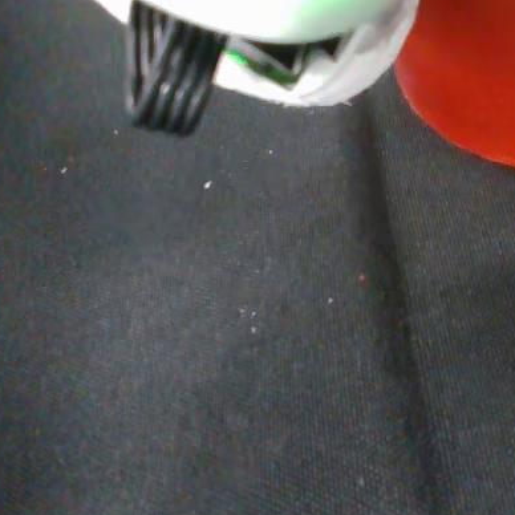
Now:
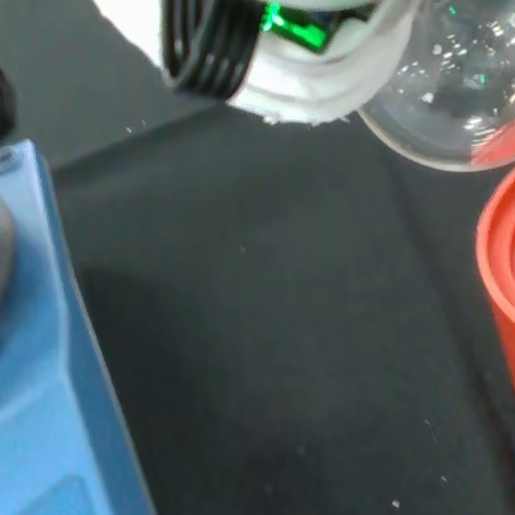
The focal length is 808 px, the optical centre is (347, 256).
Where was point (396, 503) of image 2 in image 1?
[213, 186]
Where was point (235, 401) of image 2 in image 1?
[60, 80]
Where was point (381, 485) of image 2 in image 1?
[202, 166]
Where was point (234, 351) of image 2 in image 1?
[75, 27]
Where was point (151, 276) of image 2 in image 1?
out of view
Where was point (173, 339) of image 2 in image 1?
[12, 18]
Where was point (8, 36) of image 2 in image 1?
out of view
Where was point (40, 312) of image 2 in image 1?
out of view
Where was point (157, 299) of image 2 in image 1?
out of view
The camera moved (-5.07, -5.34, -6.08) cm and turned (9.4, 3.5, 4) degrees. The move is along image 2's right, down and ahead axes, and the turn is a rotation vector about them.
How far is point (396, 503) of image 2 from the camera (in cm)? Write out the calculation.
In image 1: (213, 186)
Lens distortion: small
Without the rotation = (213, 186) rotated by (-9.4, -3.5, -4) degrees = (162, 330)
Parallax in x = 162 - 396 = -234 px
Pixels from centre = 162 - 347 = -185 px
Depth = (focal length * move right - pixels from centre * move ahead) / parallax = (808 * (-5.07) - (-185) * (-6.08)) / (-234) = (-4096.56 - 1124.8) / (-234) = -5221.36 / (-234) = 22.3 cm
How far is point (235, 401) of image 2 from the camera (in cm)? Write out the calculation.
In image 1: (60, 80)
Lens distortion: small
Without the rotation = (60, 80) rotated by (-9.4, -3.5, -4) degrees = (2, 235)
Parallax in x = 2 - 235 = -233 px
Pixels from centre = 2 - 347 = -345 px
Depth = (focal length * move right - pixels from centre * move ahead) / parallax = (808 * (-5.07) - (-345) * (-6.08)) / (-233) = (-4096.56 - 2097.6) / (-233) = -6194.16 / (-233) = 26.6 cm
